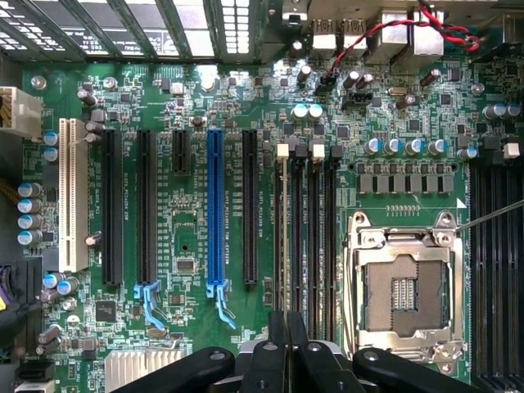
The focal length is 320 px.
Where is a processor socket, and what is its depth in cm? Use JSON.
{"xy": [403, 272], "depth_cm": 19.9}
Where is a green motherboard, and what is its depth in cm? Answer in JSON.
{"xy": [175, 104], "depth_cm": 19.6}
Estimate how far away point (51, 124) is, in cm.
19.1
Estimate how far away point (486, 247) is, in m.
0.203
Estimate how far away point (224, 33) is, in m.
0.163
